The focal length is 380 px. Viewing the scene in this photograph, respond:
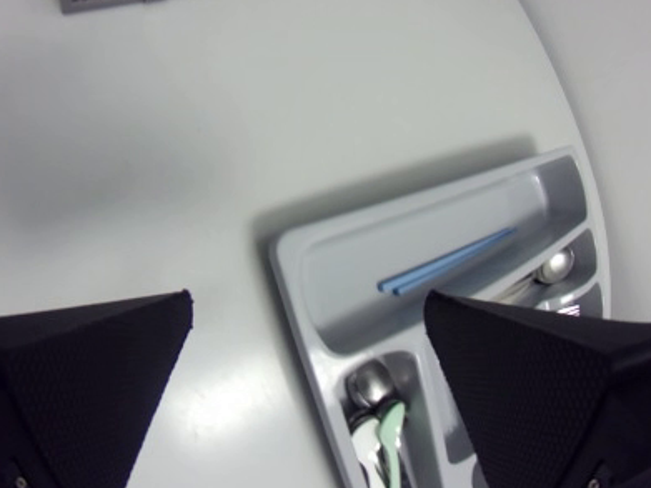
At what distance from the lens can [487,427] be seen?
0.081m

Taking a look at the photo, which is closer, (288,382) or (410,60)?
(288,382)

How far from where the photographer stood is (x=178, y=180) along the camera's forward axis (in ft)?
0.715

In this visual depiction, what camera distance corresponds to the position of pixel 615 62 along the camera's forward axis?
0.396 metres

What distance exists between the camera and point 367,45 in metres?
0.297

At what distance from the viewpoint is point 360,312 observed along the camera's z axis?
26.7 centimetres

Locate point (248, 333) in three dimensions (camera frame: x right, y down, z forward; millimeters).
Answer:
(-47, 57, 231)

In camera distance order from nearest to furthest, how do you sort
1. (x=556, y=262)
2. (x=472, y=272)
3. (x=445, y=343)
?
1. (x=445, y=343)
2. (x=472, y=272)
3. (x=556, y=262)

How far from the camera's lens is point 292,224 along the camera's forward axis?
9.87 inches

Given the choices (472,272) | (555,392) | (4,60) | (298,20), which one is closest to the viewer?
(555,392)

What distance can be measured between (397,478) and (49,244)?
0.293 m

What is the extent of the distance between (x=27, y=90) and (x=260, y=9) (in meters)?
0.186

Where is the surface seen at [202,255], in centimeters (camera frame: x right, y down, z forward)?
(-7.4, 0.8, 22.1)

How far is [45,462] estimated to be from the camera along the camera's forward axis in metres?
0.046

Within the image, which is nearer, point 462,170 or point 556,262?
point 462,170

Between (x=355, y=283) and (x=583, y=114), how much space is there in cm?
50.9

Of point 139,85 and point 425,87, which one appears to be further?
point 425,87

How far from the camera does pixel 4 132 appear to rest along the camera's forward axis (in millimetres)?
164

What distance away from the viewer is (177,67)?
0.220m

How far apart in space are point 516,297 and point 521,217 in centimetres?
8.8

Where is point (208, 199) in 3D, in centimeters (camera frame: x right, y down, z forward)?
(-7.2, -2.7, 22.6)

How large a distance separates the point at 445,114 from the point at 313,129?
146 millimetres

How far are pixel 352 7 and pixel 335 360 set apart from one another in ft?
0.964
